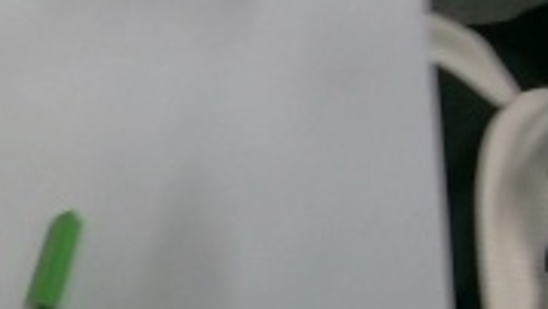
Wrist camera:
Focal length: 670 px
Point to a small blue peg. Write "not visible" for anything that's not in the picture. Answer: not visible
